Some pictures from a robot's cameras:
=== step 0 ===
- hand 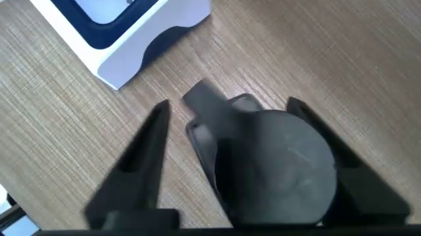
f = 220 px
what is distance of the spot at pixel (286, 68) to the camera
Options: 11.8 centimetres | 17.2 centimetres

17.2 centimetres

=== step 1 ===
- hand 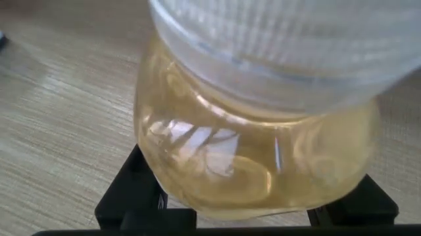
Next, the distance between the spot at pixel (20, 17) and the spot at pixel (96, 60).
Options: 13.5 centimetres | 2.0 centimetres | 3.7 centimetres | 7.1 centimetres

13.5 centimetres

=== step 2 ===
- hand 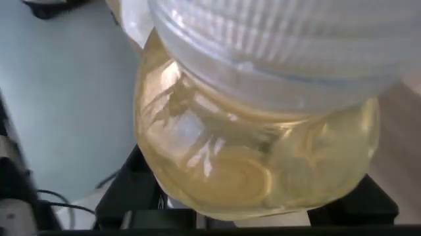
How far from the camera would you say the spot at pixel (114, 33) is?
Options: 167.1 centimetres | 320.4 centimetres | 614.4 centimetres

167.1 centimetres

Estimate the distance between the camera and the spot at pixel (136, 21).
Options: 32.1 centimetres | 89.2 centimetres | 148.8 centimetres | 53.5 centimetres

53.5 centimetres

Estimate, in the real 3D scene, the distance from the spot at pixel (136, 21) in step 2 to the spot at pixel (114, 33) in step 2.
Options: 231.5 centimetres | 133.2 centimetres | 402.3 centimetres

133.2 centimetres

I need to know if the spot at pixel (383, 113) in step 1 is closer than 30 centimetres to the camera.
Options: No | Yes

Yes

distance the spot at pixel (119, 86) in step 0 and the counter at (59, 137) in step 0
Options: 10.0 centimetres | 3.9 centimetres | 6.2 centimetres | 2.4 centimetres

6.2 centimetres

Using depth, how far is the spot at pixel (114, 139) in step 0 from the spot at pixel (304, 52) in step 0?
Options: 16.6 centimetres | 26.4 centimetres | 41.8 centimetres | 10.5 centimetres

16.6 centimetres

